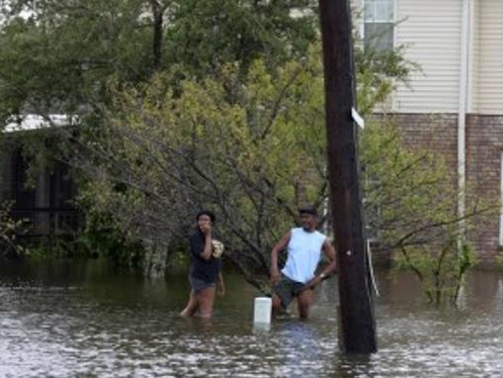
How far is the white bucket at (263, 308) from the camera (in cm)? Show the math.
Edge pixels: (262, 296), (262, 324)
Physical span ≈ 34.5 cm
Apparent span = 324 - 296 = 28 px
Focal length ≈ 1690 px
Depth = focal length · physical span / apparent span = 1690 · 34.5 / 28 = 2082.3 cm
